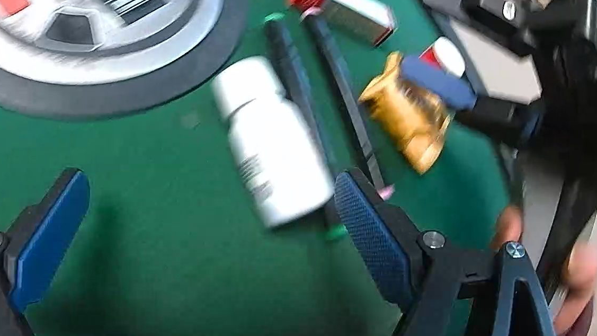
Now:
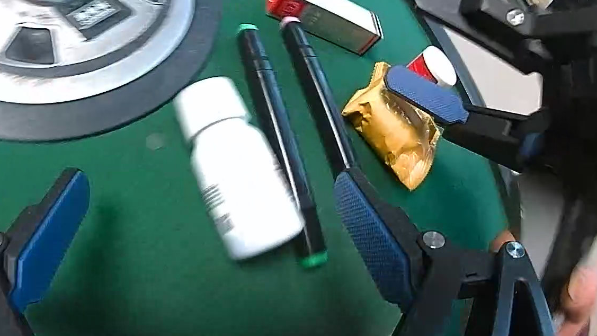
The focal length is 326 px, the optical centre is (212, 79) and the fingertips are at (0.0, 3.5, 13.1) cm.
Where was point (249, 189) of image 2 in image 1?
[282, 162]
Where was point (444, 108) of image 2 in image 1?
[452, 96]
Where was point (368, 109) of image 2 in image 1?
[382, 96]
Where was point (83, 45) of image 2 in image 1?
[120, 31]
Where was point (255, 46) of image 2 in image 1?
[280, 36]
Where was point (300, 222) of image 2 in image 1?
[328, 193]
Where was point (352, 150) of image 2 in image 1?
[367, 135]
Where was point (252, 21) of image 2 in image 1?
[278, 12]
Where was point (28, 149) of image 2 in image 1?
[70, 127]
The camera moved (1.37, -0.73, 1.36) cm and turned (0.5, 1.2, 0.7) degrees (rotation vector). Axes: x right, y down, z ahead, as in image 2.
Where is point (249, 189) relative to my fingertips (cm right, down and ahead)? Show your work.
Same point in image 1: (282, 162)
Lens distortion: small
Corrected for the turn = (282, 162) rotated by (-0.5, -1.2, -0.7) degrees = (276, 164)
Parallax in x = 276 - 249 = 27 px
Pixels from centre = 276 - 212 = 64 px
Depth = (focal length * move right - pixels from centre * move ahead) / parallax = (326 * 1.37 - 64 * 1.36) / 27 = (446.62 - 87.04) / 27 = 359.58 / 27 = 13.3 cm
Right of the camera ≈ 1.6 cm
Down from the camera ≈ 4.7 cm
From the fingertips = (right, down, depth) - fingertips = (1.6, 4.7, 13.3) - (0.0, 3.5, 13.1) = (1.6, 1.2, 0.2) cm
Is that point where the fingertips would close? maybe
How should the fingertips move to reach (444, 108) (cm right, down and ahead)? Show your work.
Same point in image 1: (452, 96)
Lens distortion: too large to triangulate
Estimated depth ≈ 13.1 cm
Right of the camera ≈ 11.4 cm
Down from the camera ≈ 1.4 cm
From the fingertips = (right, down, depth) - fingertips = (11.4, 1.4, 13.1) - (0.0, 3.5, 13.1) = (11.4, -2.1, 0.0) cm
Is that point where the fingertips would close? no
